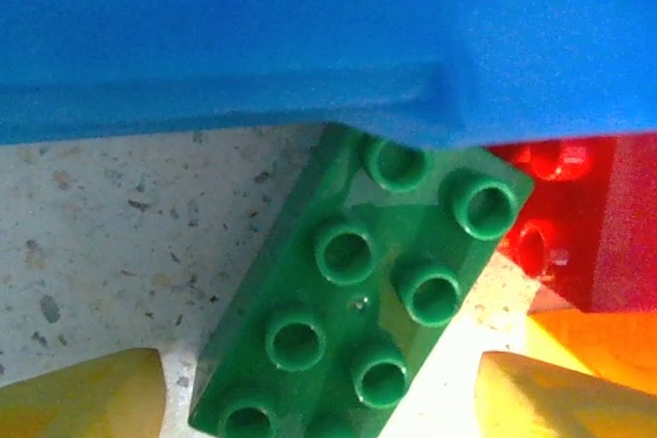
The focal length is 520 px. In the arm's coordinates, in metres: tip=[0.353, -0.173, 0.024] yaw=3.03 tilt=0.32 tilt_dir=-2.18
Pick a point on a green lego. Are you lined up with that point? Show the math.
Green lego: at (383, 238)
Where the gripper would land: (318, 378)
Error right in the image ≈ 0.009 m
Error up in the image ≈ 0.028 m
Image right, in the arm's axes = (cos(yaw), sin(yaw)) = (cos(3.03), sin(3.03)) = (-0.994, 0.111)
Image up, in the arm's axes = (-sin(yaw), cos(yaw)) = (-0.111, -0.994)
Move = error right × image right + error up × image up = 0.009 × (-0.994, 0.111) + 0.028 × (-0.111, -0.994) = (-0.012, -0.027) m
Goal = tip + move = (0.353, -0.173) + (-0.012, -0.027) = (0.341, -0.200) m
Length of the move = √((-0.012)² + (-0.027)²) = 0.030 m
Lined up (within 0.02 m)? 0.030 ≥ 0.02, so no
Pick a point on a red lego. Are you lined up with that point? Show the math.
Red lego: at (617, 228)
Where the gripper would land: (318, 378)
Error right in the image ≈ 0.040 m
Error up in the image ≈ 0.032 m
Image right, in the arm's axes = (cos(yaw), sin(yaw)) = (cos(3.03), sin(3.03)) = (-0.994, 0.111)
Image up, in the arm's axes = (-sin(yaw), cos(yaw)) = (-0.111, -0.994)
Move = error right × image right + error up × image up = 0.040 × (-0.994, 0.111) + 0.032 × (-0.111, -0.994) = (-0.043, -0.027) m
Goal = tip + move = (0.353, -0.173) + (-0.043, -0.027) = (0.310, -0.200) m
Length of the move = √((-0.043)² + (-0.027)²) = 0.051 m
Lined up (within 0.02 m)? 0.051 ≥ 0.02, so no
